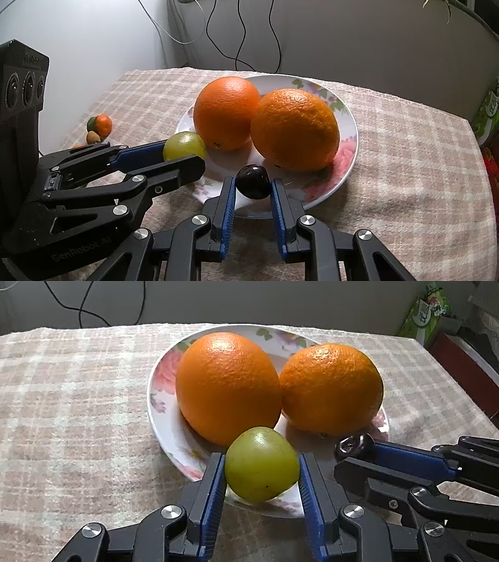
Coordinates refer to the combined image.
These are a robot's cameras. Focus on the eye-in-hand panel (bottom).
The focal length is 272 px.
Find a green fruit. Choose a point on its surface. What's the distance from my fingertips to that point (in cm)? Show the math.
Where the fingertips would meet: pixel (262, 461), depth ≈ 13.1 cm
Green fruit: pixel (261, 465), depth ≈ 10.9 cm
Ahead = object depth - fingertip depth = 10.9 - 13.1 = -2.2 cm
Right of the fingertips ≈ 0.0 cm
Down from the fingertips ≈ -0.4 cm
Distance = √(ahead² + right² + down²) = √((-2.2)² + 0.0² + (-0.4)²) = 2.2 cm
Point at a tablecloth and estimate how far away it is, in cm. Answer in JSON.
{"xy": [48, 415], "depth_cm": 16.0}
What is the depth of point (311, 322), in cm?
71.3
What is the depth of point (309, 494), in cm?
9.2
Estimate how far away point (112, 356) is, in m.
0.225
